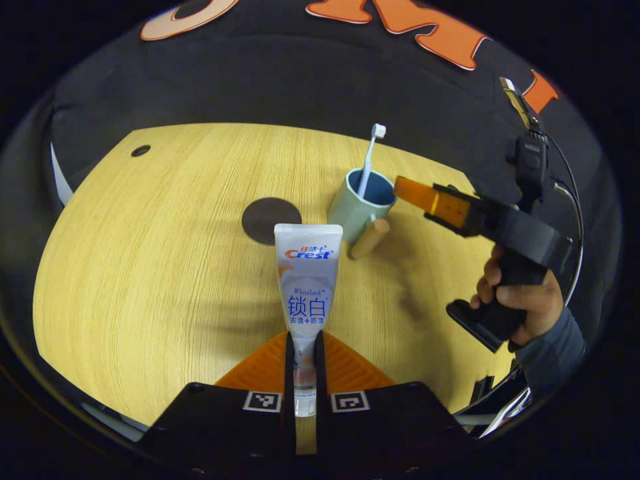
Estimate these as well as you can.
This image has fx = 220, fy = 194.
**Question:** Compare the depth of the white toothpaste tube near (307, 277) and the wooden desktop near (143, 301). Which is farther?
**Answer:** the wooden desktop

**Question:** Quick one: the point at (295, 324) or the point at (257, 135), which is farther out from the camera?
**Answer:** the point at (257, 135)

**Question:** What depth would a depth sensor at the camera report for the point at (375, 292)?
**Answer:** about 33.2 centimetres

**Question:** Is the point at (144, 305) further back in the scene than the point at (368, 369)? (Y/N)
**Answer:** Y

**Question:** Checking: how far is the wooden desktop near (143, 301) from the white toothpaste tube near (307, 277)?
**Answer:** about 29.3 centimetres

